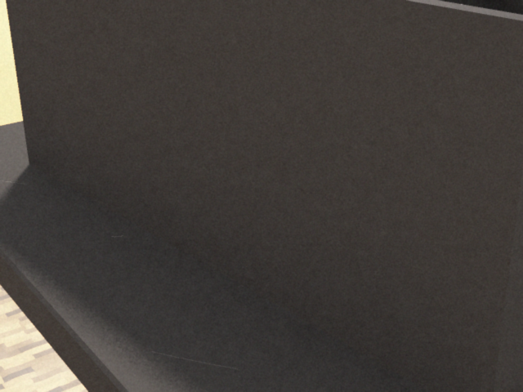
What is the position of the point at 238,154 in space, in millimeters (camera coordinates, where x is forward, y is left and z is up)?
(419, 12, 21)

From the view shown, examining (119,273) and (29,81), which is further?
(29,81)

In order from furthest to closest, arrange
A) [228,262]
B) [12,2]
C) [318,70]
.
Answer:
[12,2]
[228,262]
[318,70]

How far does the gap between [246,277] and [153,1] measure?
0.156 meters

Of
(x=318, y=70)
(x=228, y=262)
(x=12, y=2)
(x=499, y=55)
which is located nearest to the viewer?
(x=499, y=55)

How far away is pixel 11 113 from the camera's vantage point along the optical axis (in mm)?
1938

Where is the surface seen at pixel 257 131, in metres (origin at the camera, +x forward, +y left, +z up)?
(0.402, 0.002, 0.032)

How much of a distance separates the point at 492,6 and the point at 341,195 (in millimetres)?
666

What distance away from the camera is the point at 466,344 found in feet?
1.120

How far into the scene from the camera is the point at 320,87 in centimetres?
36.0

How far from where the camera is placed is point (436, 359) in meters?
0.357

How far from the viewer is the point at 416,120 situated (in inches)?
12.83

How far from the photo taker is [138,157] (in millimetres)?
493

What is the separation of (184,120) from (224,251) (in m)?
0.075

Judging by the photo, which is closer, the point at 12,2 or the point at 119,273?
the point at 119,273

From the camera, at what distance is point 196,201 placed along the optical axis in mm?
461

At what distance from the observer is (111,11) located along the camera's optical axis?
1.534ft

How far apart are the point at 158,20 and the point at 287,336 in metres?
0.179

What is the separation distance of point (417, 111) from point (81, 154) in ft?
0.945

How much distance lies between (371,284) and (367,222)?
0.031m

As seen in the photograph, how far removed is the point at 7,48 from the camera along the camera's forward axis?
1880 mm

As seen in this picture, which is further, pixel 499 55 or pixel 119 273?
pixel 119 273

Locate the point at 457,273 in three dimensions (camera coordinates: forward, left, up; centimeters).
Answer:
(33.4, -8.0, -3.2)
